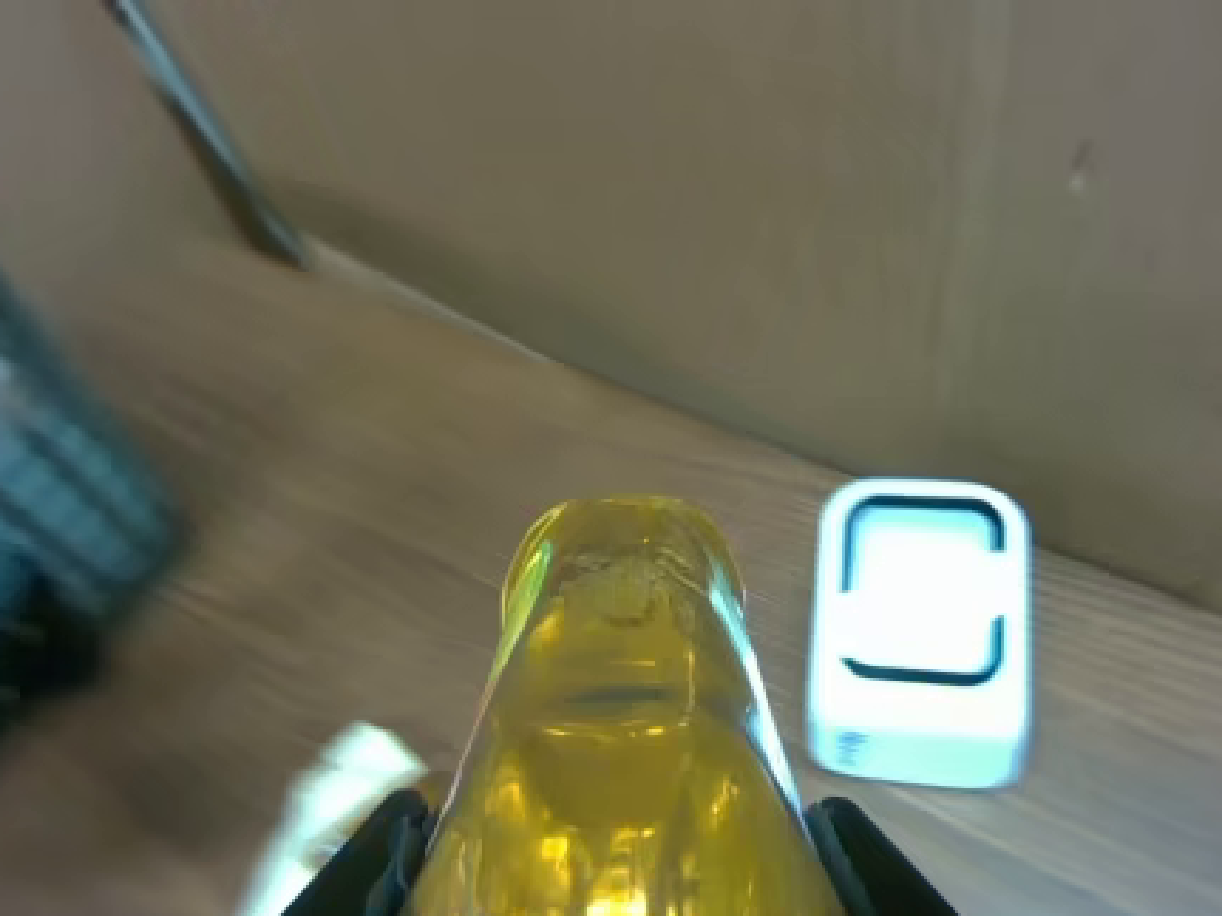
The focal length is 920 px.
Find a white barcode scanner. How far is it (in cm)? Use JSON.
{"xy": [922, 599], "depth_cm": 40.2}
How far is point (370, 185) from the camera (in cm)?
65.9
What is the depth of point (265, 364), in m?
0.72
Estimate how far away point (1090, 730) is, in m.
0.43
